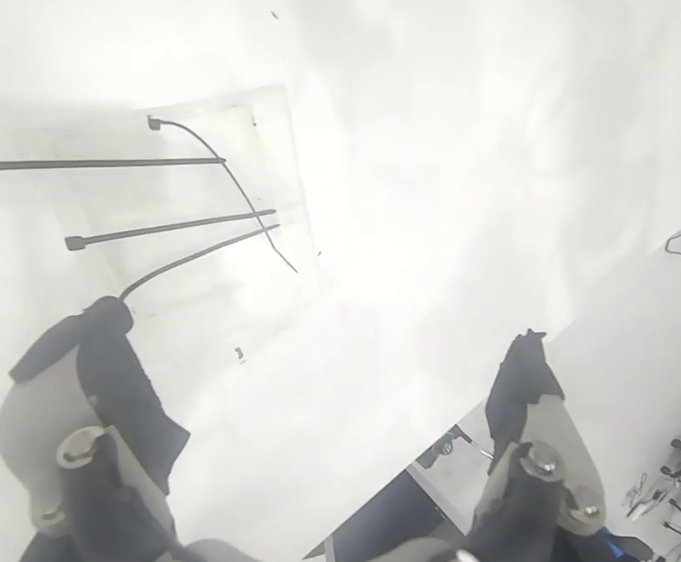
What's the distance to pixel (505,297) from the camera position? Around 320 millimeters.
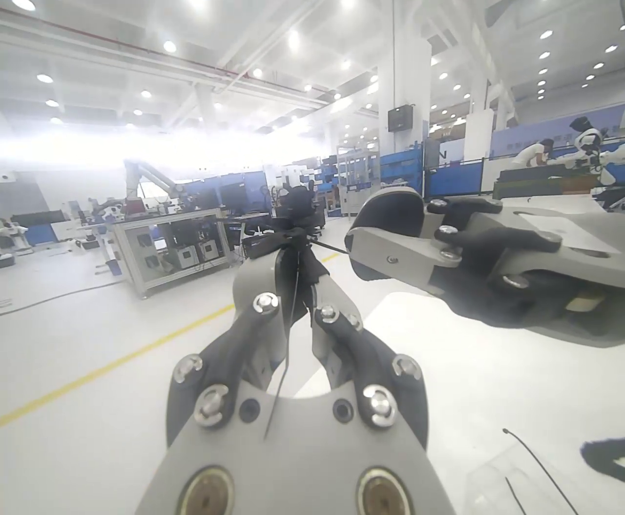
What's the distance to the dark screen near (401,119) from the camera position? Around 6304 millimeters.
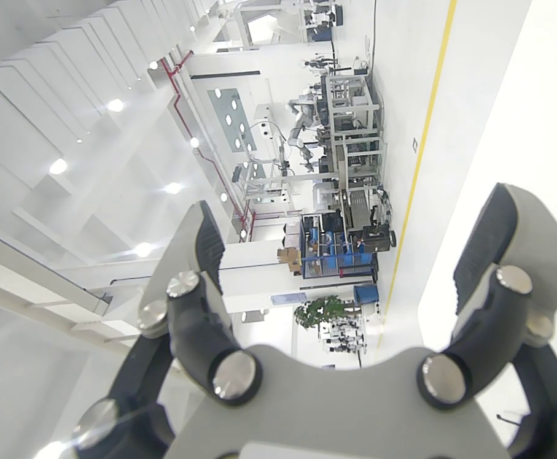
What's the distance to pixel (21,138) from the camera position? Around 7400 millimeters.
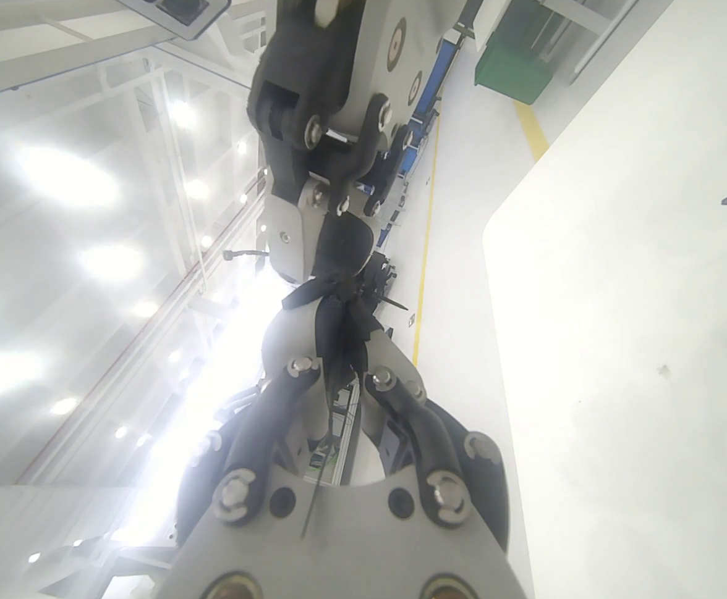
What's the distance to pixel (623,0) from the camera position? Around 1647 millimeters.
